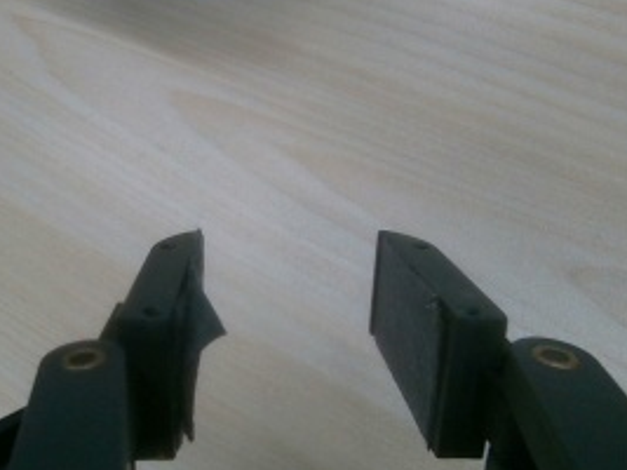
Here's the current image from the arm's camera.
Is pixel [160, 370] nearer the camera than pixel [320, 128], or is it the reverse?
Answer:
pixel [160, 370]
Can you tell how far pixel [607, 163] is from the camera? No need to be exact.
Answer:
17 cm
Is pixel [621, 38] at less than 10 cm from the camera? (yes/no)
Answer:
no
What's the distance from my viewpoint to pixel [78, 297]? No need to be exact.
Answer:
16 cm
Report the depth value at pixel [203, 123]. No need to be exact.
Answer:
18 cm
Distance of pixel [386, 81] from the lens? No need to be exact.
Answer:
18 cm
